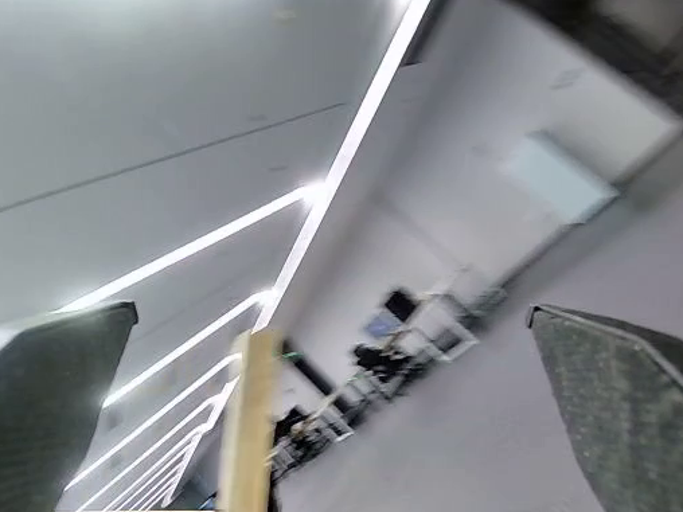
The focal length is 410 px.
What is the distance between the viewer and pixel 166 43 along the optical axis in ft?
6.39

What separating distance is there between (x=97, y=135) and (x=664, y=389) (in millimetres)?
2342

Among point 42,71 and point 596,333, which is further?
point 42,71

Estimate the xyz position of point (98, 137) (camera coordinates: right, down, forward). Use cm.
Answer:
(-116.5, -56.4, 199.3)

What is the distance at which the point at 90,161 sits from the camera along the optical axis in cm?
203.4

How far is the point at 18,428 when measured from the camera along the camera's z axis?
0.07 metres

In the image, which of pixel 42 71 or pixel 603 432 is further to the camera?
pixel 42 71

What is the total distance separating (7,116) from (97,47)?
452 millimetres

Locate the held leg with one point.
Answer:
(246, 481)

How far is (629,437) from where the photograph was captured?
71mm

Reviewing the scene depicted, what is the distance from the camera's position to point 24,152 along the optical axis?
177.2 centimetres

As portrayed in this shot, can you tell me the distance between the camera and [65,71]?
170.7 centimetres

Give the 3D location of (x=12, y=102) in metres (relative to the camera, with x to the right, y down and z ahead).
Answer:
(-1.293, -0.601, 1.629)

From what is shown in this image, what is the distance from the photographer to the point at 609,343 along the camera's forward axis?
0.243 feet

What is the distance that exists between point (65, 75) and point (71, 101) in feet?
0.36

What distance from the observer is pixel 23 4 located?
1.47 meters

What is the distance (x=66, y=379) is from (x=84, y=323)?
0.01m
